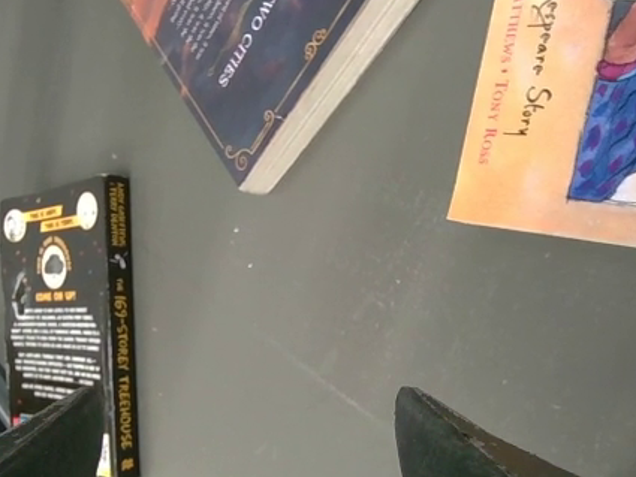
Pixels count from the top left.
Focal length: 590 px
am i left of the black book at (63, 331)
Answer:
no
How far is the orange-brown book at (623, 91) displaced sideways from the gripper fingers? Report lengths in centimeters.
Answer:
right 11.3
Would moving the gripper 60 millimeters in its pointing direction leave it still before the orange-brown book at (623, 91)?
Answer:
yes
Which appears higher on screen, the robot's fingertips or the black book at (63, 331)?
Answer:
the black book at (63, 331)
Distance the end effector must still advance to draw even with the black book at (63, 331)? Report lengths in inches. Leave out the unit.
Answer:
6.8
